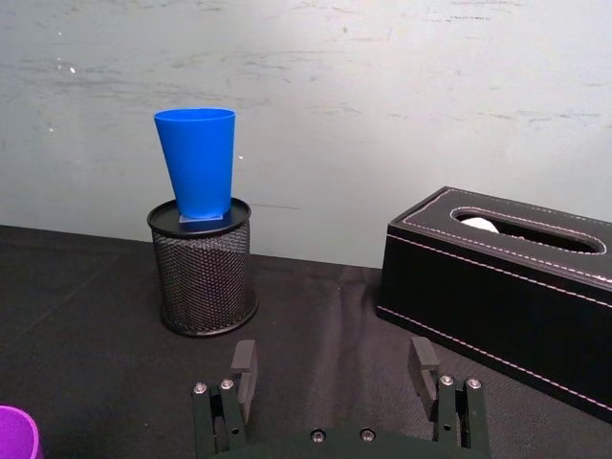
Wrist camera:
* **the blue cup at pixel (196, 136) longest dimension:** 9 centimeters
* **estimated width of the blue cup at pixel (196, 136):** 5 centimeters
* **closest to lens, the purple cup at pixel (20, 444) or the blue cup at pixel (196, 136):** the purple cup
